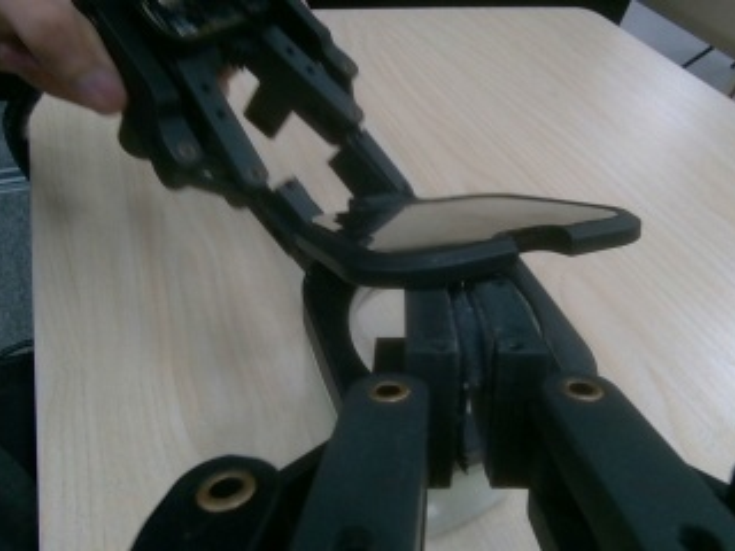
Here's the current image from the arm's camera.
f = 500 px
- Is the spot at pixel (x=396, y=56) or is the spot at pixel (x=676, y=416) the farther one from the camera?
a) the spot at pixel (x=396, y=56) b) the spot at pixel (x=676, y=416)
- a
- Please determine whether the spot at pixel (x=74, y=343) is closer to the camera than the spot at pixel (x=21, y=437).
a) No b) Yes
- b
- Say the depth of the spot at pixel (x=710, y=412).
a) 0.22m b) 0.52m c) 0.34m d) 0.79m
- a
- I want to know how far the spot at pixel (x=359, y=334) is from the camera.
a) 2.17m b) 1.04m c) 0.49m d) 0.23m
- d
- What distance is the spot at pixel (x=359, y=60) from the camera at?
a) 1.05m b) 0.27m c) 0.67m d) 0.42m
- d
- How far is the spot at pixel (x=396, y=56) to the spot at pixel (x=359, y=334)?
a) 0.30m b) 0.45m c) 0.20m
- a
